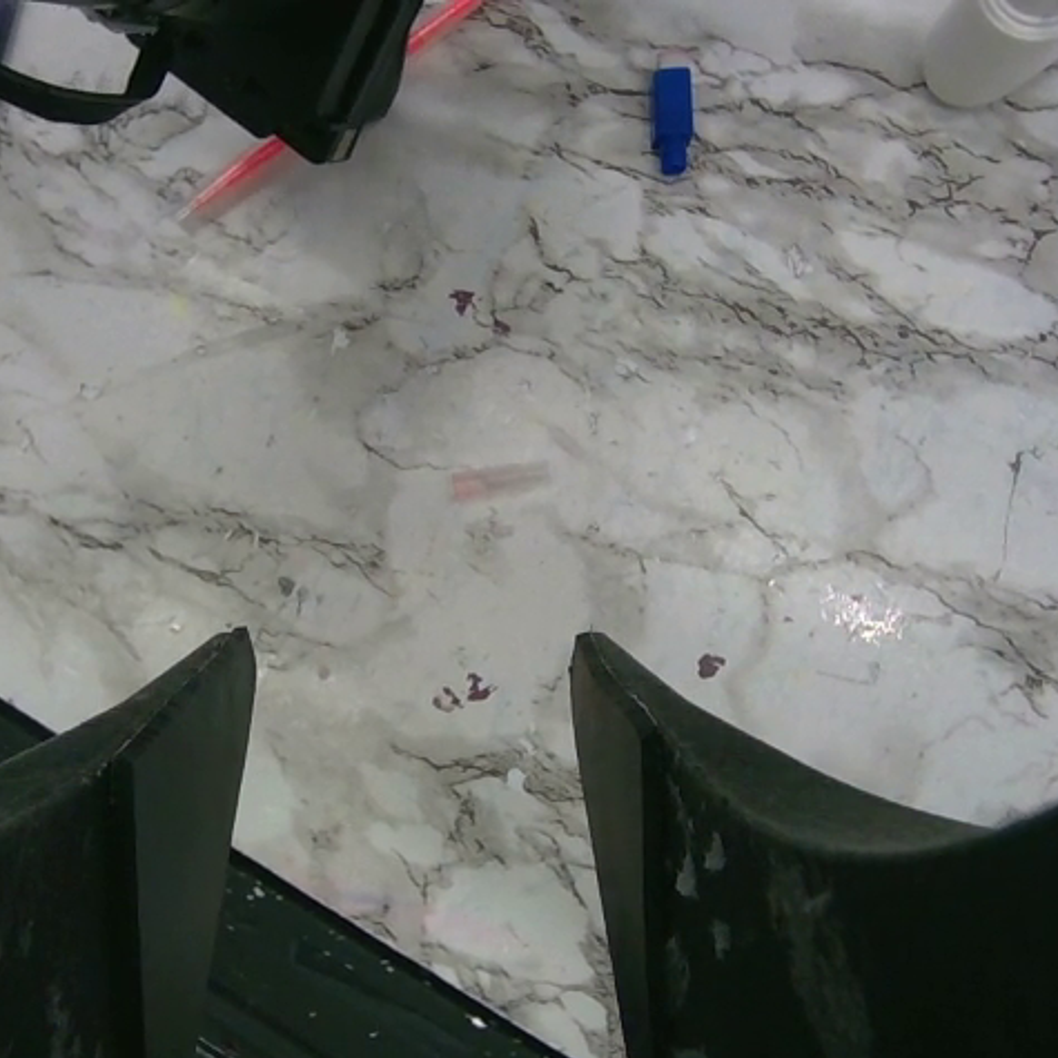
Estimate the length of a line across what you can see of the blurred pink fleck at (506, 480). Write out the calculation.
Physical span ~ 3.2 cm
Endpoints: (454, 487), (546, 475)
Apparent span = sqrt((546 - 454)**2 + (487 - 475)**2) = 93 px
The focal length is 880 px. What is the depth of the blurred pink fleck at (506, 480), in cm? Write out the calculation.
Depth = focal length * physical span / apparent span = 880 * 3.2 / 93 = 30.3 cm
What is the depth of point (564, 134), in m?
0.308
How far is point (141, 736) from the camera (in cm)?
9.8
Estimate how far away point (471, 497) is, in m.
0.305
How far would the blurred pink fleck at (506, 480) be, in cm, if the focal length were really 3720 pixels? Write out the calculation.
Depth = focal length * physical span / apparent span = 3720 * 3.2 / 93 = 128.0 cm
